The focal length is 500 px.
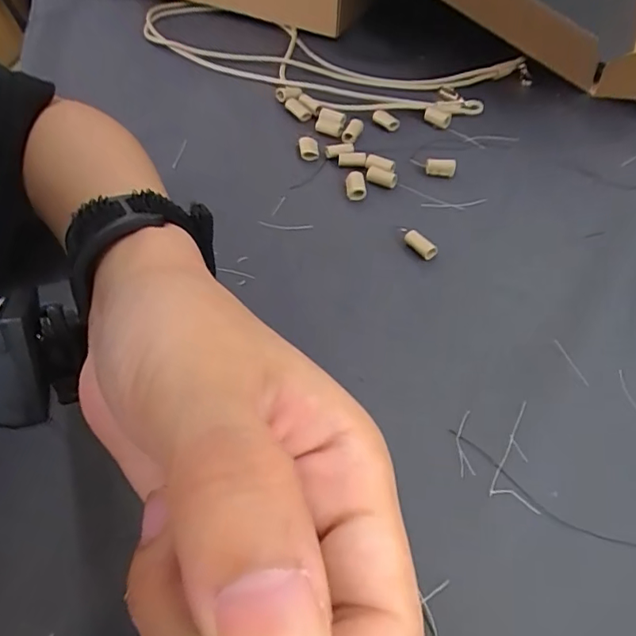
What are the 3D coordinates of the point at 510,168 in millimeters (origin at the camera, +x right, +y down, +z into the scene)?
(146, -114, 381)

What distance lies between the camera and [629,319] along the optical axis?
0.29 meters

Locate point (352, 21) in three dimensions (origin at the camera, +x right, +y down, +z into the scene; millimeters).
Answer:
(34, -293, 497)

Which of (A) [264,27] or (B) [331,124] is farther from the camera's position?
(A) [264,27]

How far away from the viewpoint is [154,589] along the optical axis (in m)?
0.10

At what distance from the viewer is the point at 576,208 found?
0.35m

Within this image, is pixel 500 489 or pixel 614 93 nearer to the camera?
pixel 500 489

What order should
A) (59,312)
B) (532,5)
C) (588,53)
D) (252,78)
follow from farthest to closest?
1. (588,53)
2. (252,78)
3. (532,5)
4. (59,312)

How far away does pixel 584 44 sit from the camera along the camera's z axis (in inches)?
17.99

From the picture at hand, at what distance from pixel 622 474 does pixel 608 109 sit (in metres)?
0.35

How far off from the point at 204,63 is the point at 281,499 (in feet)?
1.57

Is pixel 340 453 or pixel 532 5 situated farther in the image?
pixel 532 5

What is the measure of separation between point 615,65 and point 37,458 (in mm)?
506

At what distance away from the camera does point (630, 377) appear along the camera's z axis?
0.27 meters

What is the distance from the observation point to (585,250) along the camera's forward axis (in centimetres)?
33.2

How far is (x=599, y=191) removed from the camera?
0.36 meters

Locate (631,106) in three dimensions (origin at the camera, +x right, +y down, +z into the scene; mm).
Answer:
(272, -183, 435)

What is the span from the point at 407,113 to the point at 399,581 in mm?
403

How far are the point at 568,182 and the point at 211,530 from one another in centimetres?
39.1

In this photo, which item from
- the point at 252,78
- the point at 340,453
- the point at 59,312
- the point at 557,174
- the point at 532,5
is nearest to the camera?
the point at 340,453

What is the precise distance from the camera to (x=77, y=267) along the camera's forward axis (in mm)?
163

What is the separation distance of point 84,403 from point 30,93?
206mm

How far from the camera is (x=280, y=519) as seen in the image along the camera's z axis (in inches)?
2.72
